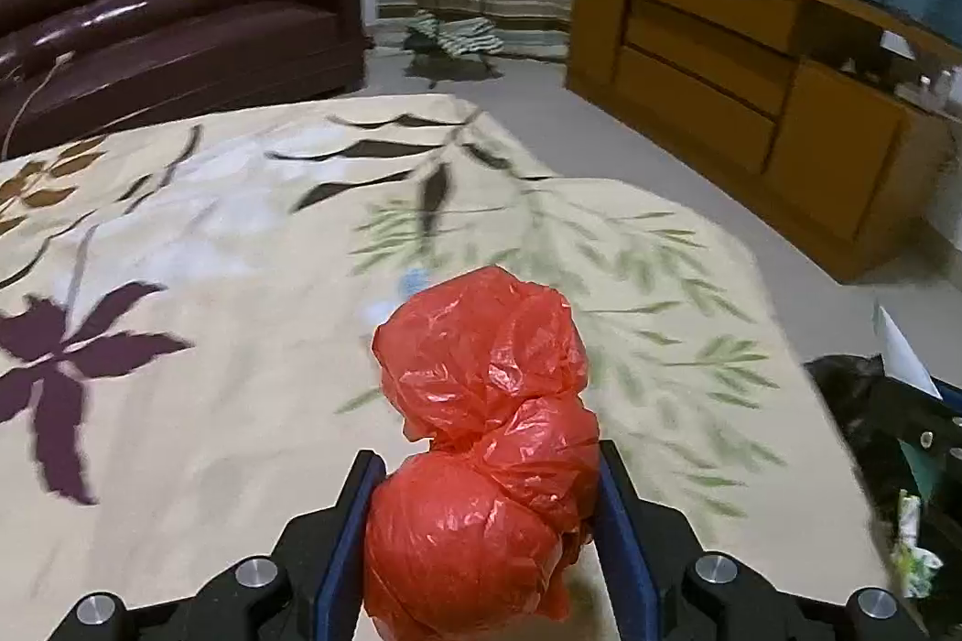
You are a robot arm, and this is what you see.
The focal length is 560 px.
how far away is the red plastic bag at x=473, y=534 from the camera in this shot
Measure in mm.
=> 89 mm
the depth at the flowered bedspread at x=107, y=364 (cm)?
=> 19.8 cm
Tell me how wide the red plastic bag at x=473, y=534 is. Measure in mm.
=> 36 mm
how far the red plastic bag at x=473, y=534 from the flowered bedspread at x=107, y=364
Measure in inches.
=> 7.6 in
